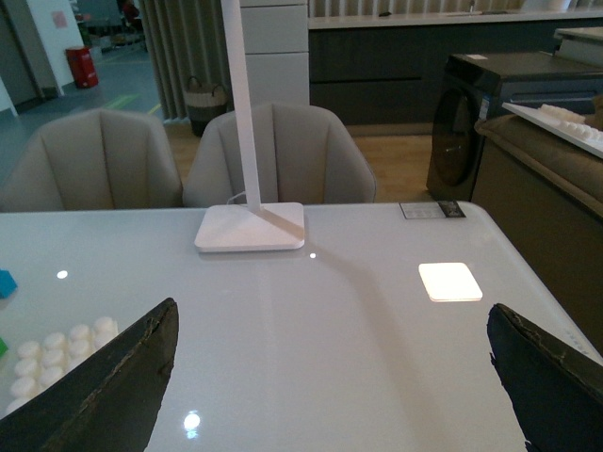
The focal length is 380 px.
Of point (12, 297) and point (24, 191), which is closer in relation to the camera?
point (12, 297)

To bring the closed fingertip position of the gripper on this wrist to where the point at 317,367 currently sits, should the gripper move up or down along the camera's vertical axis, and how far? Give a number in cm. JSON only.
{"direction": "down", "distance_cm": 16.9}

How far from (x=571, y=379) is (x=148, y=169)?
42.16 inches

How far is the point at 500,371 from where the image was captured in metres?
0.094

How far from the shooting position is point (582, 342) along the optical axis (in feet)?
1.803

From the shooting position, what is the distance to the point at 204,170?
38.19 inches

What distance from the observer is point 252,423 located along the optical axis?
1.500ft

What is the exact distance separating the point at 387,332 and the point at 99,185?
0.901 m

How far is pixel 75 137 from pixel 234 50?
2.022 feet

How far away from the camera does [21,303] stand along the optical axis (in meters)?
0.631

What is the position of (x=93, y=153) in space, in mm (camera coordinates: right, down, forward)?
(-577, -215, 1033)

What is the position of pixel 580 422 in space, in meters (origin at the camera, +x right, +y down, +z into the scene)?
(0.053, 0.037, 0.071)

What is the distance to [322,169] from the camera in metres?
1.045

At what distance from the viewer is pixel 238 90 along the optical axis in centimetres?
69.5

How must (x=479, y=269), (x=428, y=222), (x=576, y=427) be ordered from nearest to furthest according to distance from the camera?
(x=576, y=427)
(x=479, y=269)
(x=428, y=222)

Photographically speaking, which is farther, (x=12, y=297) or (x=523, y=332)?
(x=12, y=297)

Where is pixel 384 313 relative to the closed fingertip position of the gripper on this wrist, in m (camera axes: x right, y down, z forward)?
(0.127, 0.112, 0.508)

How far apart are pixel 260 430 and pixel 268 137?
76.5cm

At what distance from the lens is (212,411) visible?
46.9cm

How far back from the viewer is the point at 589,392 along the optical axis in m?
0.069

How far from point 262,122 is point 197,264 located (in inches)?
18.23

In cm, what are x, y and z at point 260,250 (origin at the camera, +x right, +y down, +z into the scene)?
(-8.3, 3.9, 75.5)

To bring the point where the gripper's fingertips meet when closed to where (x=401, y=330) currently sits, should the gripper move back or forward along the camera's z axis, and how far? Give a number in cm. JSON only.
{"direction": "forward", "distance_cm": 47.8}

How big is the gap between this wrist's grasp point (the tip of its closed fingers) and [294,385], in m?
0.441

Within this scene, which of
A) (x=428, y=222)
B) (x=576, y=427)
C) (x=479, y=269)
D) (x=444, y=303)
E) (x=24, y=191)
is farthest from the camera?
(x=24, y=191)

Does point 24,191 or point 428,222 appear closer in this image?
point 428,222

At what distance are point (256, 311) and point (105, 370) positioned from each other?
559 millimetres
